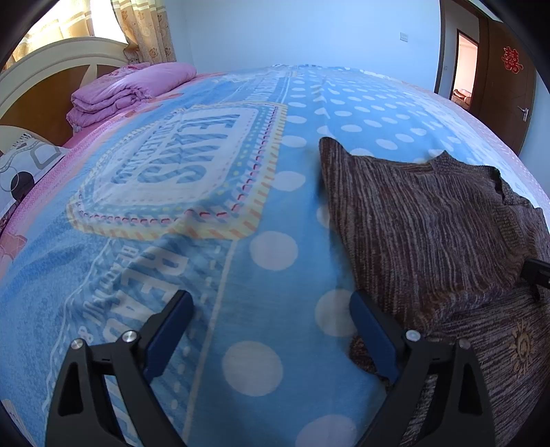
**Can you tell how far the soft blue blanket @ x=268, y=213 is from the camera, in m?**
0.153

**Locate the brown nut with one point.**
Not found.

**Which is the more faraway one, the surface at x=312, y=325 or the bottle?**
No bottle in view.

